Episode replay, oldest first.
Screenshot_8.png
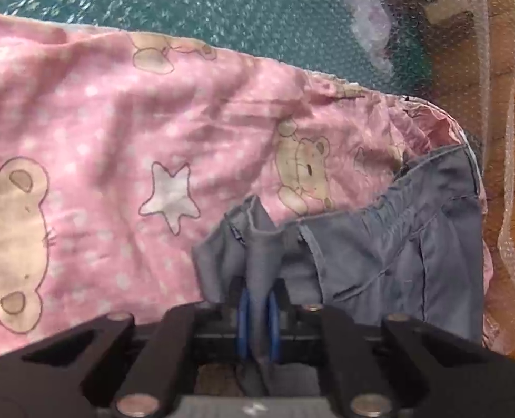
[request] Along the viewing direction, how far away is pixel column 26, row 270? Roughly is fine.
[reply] 0.10 m.
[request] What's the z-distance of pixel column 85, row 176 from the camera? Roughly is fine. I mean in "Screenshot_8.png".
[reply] 0.12 m.
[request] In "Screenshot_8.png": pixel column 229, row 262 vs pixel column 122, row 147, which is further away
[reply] Pixel column 229, row 262.
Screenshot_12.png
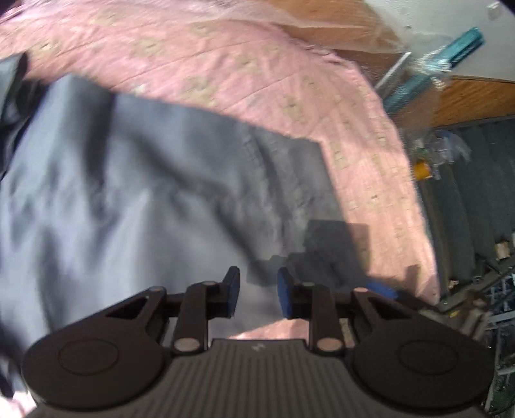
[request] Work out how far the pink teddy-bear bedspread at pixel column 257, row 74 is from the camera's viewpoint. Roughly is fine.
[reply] 0.37 m.
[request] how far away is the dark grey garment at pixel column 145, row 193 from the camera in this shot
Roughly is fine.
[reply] 0.20 m.
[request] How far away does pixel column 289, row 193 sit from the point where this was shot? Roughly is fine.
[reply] 0.32 m.
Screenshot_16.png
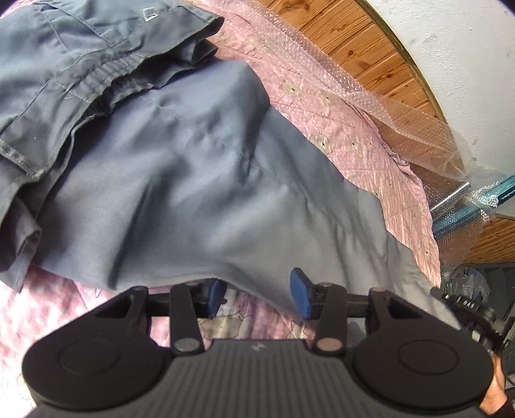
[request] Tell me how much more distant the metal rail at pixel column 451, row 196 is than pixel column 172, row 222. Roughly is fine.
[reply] 0.52 m.
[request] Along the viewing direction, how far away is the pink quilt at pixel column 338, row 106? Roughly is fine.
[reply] 0.49 m.
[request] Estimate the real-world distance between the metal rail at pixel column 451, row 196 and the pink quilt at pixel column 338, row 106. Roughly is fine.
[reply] 0.60 m.
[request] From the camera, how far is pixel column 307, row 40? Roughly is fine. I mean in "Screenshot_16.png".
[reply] 0.42 m.
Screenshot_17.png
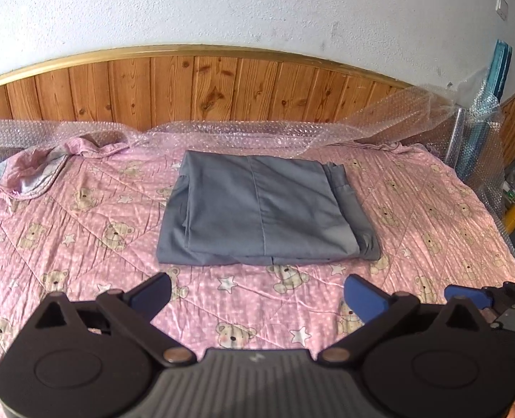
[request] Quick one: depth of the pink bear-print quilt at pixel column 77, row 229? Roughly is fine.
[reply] 0.37 m.
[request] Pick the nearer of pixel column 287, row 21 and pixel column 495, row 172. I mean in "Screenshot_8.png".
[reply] Pixel column 287, row 21.
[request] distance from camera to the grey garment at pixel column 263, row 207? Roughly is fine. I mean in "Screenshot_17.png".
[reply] 0.40 m.
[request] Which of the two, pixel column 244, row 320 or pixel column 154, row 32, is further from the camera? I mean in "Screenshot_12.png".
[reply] Pixel column 154, row 32.
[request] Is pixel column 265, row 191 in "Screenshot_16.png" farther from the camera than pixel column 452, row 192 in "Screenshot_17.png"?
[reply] No.
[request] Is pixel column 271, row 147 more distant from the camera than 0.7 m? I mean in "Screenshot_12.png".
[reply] No.
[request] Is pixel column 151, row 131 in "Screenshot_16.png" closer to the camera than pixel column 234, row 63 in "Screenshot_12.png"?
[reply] Yes.
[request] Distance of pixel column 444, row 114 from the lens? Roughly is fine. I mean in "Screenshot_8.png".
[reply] 0.44 m.
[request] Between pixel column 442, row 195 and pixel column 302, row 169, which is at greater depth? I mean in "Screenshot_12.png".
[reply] Pixel column 442, row 195.
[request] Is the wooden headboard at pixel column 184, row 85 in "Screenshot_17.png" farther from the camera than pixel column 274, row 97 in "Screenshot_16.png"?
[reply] Yes.
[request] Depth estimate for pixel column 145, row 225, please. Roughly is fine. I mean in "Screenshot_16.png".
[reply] 0.15 m.
